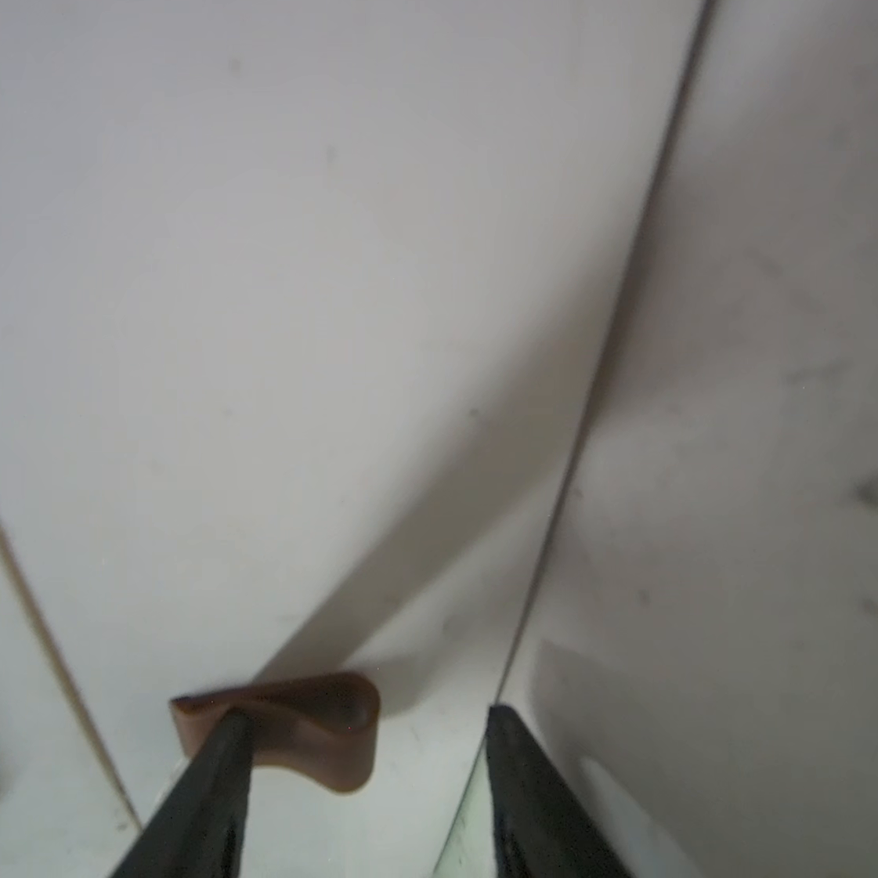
**Question:** What is the distance between the camera and the lowest handle at x=326, y=728?
Options: 93 mm | 165 mm
**Answer:** 93 mm

**Question:** wrist view, how much up or down to line the jaws with the lowest handle at x=326, y=728?
**Answer:** 2 mm up

**Question:** What's the left-right separation from the fingertips to the lowest handle at x=326, y=728?
**Answer:** 7 mm left

